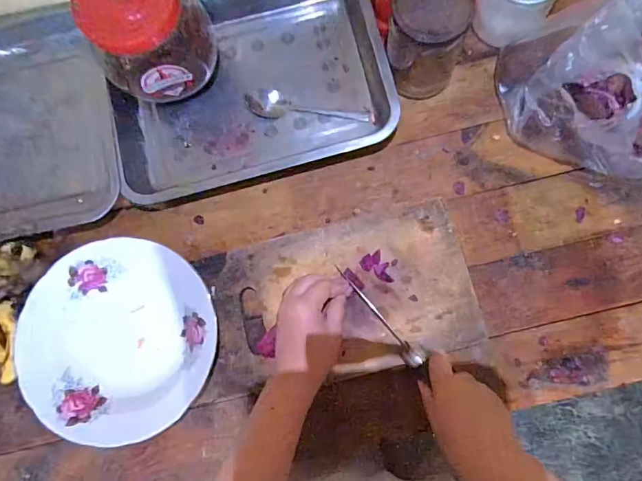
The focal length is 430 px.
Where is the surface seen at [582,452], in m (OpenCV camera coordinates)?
(0.708, 0.574, 1.107)

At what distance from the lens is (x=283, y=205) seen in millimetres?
542

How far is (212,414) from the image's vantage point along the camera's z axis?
0.500m

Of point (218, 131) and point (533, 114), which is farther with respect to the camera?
point (218, 131)

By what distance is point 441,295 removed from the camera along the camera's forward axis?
19.18 inches

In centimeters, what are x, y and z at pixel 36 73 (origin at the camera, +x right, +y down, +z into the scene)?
(-37.8, -22.4, 59.4)

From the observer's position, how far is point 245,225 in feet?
1.775

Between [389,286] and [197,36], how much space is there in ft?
1.195

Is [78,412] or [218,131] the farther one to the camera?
[218,131]

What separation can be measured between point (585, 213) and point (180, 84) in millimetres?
509

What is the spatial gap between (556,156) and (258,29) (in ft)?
1.357

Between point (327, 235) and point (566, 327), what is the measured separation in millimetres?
303

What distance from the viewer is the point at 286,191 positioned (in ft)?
1.779

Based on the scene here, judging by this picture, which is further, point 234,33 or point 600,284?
point 234,33

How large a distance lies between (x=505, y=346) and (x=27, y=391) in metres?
0.534

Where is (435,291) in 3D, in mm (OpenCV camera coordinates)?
(135, 59, 489)

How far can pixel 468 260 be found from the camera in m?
0.502

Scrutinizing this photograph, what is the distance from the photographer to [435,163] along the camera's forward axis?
526 mm

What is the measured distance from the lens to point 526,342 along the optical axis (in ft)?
1.589

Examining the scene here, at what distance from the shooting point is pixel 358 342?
19.06 inches

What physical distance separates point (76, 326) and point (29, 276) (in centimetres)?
7.7
